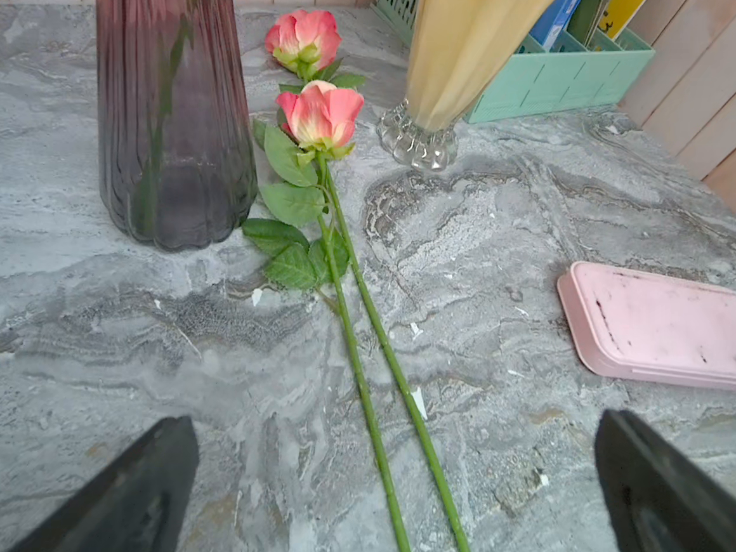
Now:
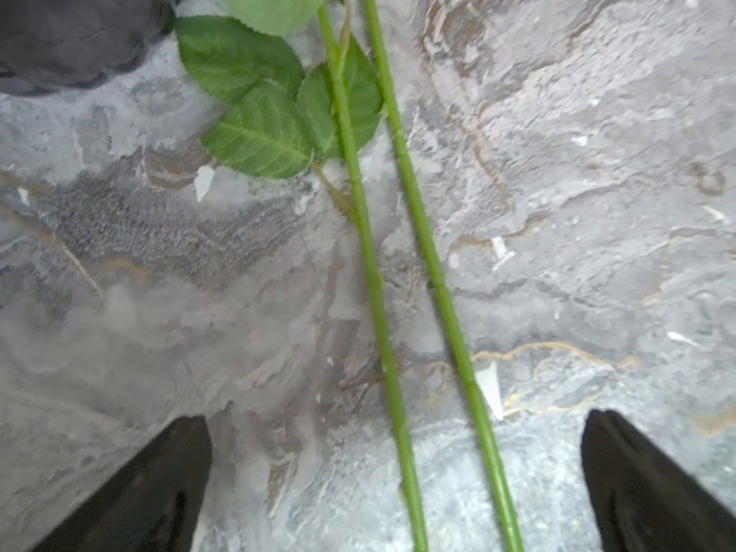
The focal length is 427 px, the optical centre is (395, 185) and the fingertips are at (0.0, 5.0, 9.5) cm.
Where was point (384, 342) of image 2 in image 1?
[360, 377]
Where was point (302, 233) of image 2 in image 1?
[310, 322]
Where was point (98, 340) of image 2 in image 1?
[198, 380]
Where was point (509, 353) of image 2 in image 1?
[427, 382]
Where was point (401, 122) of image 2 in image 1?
[358, 267]
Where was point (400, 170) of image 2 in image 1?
[360, 290]
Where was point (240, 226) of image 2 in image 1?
[277, 318]
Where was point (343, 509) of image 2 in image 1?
[343, 474]
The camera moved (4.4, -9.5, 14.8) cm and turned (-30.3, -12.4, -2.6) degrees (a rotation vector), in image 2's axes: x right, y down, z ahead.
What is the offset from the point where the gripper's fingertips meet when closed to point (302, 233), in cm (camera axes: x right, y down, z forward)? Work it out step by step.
Match in image 1: (310, 322)
Lens distortion: small, but non-square pixels can throw off triangulation
Depth by eye ≈ 16.3 cm
Right of the camera = (x − centre x) × depth ÷ focal length = (302 − 395) × 16.3 ÷ 427 = -3.6 cm
Down from the camera = (y − centre y) × depth ÷ focal length = (233 − 185) × 16.3 ÷ 427 = 1.8 cm
From the fingertips = (right, down, depth) − fingertips = (-3.6, 1.8, 16.3) − (0.0, 5.0, 9.5) = (-3.6, -3.2, 6.8) cm
Would closing now pinch that exact spot? no
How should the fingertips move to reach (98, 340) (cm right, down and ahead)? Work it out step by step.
Match in image 1: (198, 380)
Lens distortion: small
With the camera's turn undone = (198, 380) rotated by (30.3, 12.4, 2.6) degrees = (311, 131)
Parallax in x = 311 − 98 = 213 px
Pixels from centre = 311 − 395 = -84 px
Depth = (focal length × move right − pixels from centre × move ahead) ÷ parallax = (427 × 4.4 − (-84) × 14.8) ÷ 213 = (1878.8 − (-1243.2)) ÷ 213 = 3122 ÷ 213 = 14.7 cm
Right of the camera ≈ -10.3 cm
Down from the camera ≈ 4.9 cm
From the fingertips = (right, down, depth) − fingertips = (-10.3, 4.9, 14.7) − (0.0, 5.0, 9.5) = (-10.3, -0.1, 5.2) cm
Would closing now pinch that exact spot? no
